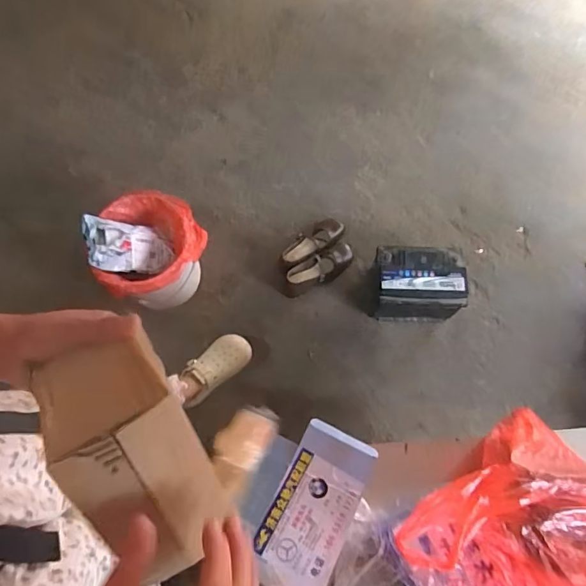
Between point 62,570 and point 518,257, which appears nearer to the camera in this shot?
point 62,570

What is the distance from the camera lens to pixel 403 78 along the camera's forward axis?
5.107ft

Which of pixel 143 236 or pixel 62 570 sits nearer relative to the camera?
pixel 62 570

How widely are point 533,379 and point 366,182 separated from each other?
0.765 m

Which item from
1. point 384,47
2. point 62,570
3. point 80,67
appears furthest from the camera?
point 80,67

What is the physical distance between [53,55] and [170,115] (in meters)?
0.883

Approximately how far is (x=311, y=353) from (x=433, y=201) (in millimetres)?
616

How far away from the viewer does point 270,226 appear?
147.6 cm

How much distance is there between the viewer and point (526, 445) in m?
0.659

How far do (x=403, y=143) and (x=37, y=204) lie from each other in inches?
51.67

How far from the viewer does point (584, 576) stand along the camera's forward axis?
60.6 centimetres

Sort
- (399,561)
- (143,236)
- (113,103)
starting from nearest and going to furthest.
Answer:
(399,561), (143,236), (113,103)

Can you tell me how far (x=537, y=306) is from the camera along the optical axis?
1287mm

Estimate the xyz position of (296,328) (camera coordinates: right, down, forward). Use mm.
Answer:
(10, 104, 1342)

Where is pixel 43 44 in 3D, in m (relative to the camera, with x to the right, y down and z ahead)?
(-1.177, -1.171, 2.150)

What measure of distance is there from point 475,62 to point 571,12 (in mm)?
454

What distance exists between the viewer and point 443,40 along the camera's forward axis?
1555mm

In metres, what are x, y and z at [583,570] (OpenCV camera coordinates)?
(0.393, 0.376, 0.618)

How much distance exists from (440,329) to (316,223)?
489mm

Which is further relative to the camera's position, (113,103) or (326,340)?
(113,103)

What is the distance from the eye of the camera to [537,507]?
2.120ft

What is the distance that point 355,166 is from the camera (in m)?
1.518

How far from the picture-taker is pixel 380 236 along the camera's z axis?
143.8cm
